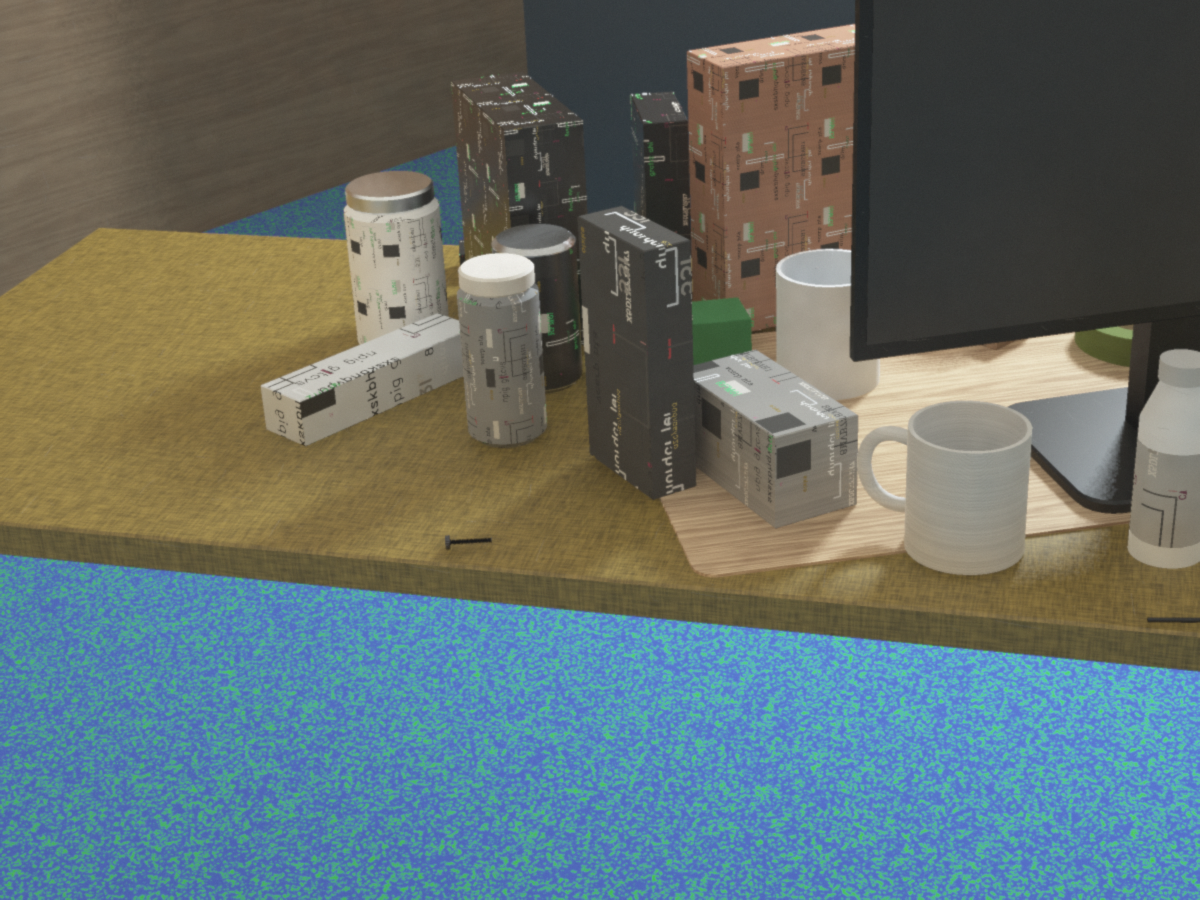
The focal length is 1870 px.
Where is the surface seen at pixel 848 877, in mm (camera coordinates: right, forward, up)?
(250, 1884, -431)

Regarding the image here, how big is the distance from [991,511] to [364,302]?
59.7 cm

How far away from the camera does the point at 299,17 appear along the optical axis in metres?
3.776

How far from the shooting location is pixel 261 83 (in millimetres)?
3751

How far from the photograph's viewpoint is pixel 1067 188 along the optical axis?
4.065 ft

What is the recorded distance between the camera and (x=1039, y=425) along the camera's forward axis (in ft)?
4.490

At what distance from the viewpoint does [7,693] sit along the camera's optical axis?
7.404ft

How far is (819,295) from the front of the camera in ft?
4.628

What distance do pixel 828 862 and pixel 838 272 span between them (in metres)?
0.705

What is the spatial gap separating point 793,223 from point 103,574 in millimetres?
1315

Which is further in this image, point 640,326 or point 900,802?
point 900,802

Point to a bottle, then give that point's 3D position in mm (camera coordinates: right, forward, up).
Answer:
(1169, 467), at (357, 1171, -11)

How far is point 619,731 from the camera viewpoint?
212.9 cm

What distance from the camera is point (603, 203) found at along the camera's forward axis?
304.6 centimetres

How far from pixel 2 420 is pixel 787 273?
0.633 m

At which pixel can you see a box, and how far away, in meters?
(638, 349), 1.271 meters

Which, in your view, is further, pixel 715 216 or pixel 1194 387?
pixel 715 216

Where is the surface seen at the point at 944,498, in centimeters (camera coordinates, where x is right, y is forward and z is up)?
(21.8, 118.2, -3.1)
